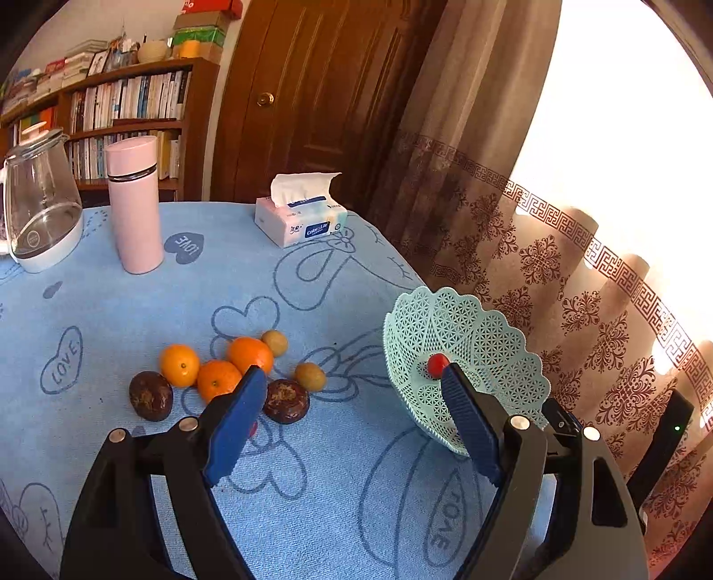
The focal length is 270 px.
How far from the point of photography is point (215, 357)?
0.752ft

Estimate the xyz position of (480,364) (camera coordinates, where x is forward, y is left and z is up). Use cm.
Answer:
(31.7, -16.3, -9.0)

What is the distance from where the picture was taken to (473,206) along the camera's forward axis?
2.744 feet

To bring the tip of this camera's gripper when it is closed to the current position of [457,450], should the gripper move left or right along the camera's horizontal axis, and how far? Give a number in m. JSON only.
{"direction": "right", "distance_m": 0.079}

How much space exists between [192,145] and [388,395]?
1.164 metres

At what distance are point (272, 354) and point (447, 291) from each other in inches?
8.63

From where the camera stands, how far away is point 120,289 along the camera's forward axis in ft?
0.780

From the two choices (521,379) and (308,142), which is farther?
(308,142)

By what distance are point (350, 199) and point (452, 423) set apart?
4.006 ft

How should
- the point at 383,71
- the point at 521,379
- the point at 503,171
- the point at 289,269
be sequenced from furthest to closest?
1. the point at 383,71
2. the point at 503,171
3. the point at 289,269
4. the point at 521,379

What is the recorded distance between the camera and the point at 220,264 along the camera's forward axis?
1.060ft

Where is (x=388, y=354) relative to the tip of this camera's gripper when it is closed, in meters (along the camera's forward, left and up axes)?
(0.094, -0.029, -0.016)

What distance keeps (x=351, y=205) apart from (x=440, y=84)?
75.0cm

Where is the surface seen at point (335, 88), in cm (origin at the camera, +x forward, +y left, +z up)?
(95.0, 8.0, 90.2)

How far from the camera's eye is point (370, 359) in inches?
11.26

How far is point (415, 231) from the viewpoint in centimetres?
94.7

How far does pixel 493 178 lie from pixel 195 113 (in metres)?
1.148

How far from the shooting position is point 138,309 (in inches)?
9.11

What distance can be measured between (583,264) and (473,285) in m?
0.346

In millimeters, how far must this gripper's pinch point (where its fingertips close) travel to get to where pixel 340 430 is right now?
118

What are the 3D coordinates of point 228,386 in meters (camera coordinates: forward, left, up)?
(0.186, 0.096, -0.070)

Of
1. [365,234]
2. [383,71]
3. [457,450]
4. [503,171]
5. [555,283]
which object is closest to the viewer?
[457,450]

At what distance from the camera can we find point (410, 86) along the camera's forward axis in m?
0.955

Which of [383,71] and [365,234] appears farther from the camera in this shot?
[383,71]

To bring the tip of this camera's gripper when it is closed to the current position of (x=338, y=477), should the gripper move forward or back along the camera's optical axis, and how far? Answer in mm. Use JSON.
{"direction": "forward", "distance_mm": 51}

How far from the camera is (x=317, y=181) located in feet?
1.368

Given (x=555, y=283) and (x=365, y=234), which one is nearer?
(x=365, y=234)
